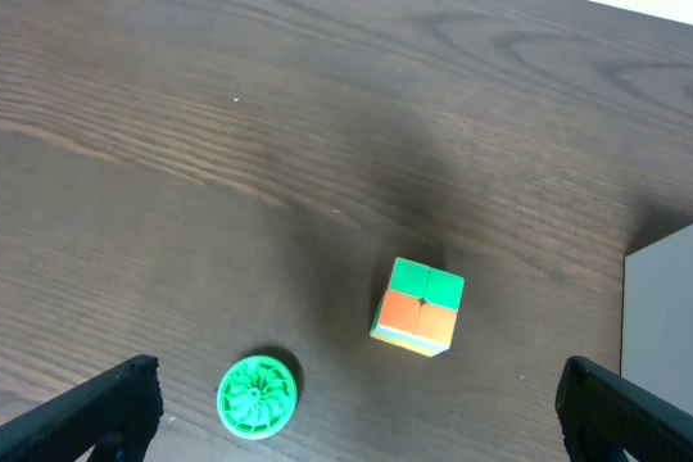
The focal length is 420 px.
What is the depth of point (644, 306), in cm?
31.0
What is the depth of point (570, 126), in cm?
40.2
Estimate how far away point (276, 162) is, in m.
0.366
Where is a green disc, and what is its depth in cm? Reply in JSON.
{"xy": [258, 394], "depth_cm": 27.2}
